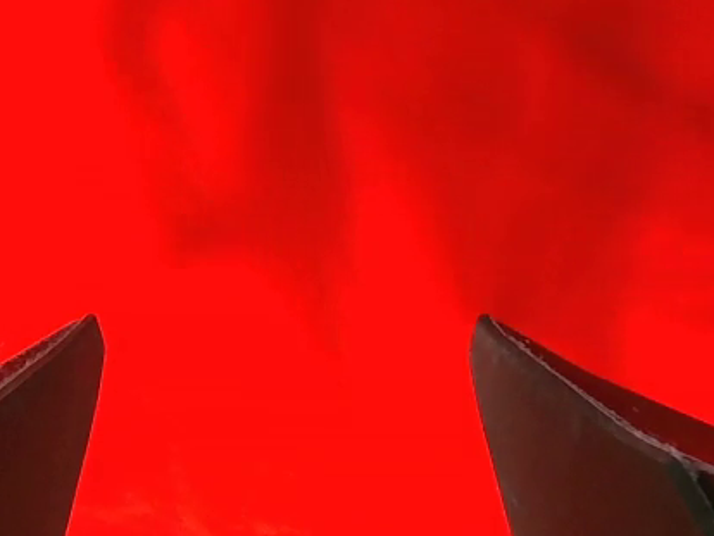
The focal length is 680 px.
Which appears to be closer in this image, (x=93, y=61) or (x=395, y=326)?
(x=93, y=61)

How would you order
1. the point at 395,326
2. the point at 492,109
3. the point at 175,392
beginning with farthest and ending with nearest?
the point at 175,392 > the point at 395,326 > the point at 492,109

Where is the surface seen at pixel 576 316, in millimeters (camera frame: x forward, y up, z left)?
(161, -11, -50)

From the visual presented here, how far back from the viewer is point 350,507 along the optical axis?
0.656 ft

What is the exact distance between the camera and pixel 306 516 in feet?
0.671

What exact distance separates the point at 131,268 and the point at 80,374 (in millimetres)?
45

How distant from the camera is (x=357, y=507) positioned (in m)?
0.199

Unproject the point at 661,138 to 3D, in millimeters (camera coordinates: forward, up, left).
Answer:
(139, 26, -61)

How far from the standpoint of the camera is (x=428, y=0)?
13.0 cm

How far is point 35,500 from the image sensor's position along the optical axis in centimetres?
10.8

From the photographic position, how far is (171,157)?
154mm

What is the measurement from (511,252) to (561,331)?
2.4 centimetres

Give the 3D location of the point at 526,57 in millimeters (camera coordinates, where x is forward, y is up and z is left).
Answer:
(135, 42, -33)

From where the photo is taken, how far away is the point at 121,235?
166 mm

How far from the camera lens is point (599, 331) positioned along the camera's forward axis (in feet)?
0.531

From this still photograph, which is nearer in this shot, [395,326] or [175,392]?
[395,326]

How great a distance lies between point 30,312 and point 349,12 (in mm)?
121

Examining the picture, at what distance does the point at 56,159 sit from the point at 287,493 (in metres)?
0.116

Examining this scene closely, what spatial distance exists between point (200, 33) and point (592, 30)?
0.257 feet

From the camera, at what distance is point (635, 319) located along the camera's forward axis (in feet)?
0.522

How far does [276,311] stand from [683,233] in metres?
0.094

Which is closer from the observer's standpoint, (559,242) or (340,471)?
(559,242)

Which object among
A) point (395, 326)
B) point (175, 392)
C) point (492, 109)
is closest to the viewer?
point (492, 109)
